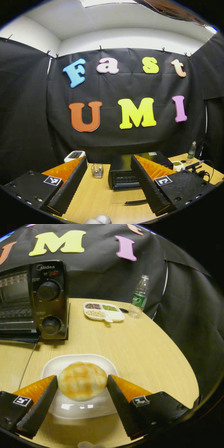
Operator: Tell me the distance from the viewpoint to the spot at pixel <74, 267>. Roughly is fine. Reply in plain English.
Robot: It's roughly 43 cm from the lens.
Operator: Give an estimate of the distance between the spot at pixel <150, 288> and the wooden table at <131, 348>. Roughly is fine. Reply in plain English.
Robot: 71 cm or so.
Operator: Say the depth of the spot at pixel <150, 288>. Roughly is fine. Reply in plain English.
Robot: That's 73 cm.
Operator: How far does the wooden table at <131, 348> lie from the point of view of this shot? Roughly is fine. Reply in plain English.
Robot: Roughly 30 cm from the viewpoint.
Operator: Please tell me the depth of the white plate at <75, 407> as seen from the camera. Roughly is fine. Reply in plain English.
Robot: Estimated at 12 cm.
Operator: Estimate the true distance between the spot at pixel <74, 267> and the bun at <82, 381>. Roughly is fine. Reply in plain English.
Robot: Close to 63 cm.
Operator: When you look at this picture and think about how far things are from the camera, which would you say is nearer, the spot at pixel <129, 281> or the bun at <82, 381>? Reply in plain English.
Robot: The bun at <82, 381> is in front.
